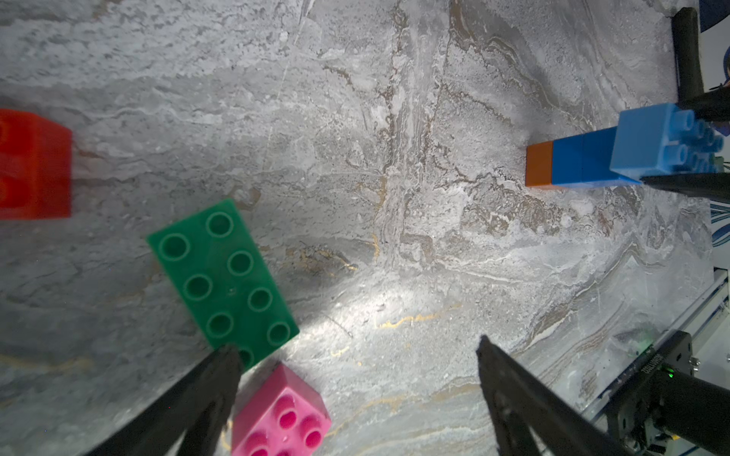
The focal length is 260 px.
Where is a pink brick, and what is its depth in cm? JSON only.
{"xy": [282, 423], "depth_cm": 11.2}
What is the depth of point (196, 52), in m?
0.112
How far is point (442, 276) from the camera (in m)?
0.172
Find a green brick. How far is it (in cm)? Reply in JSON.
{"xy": [206, 252], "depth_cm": 9.8}
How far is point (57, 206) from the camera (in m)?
0.090
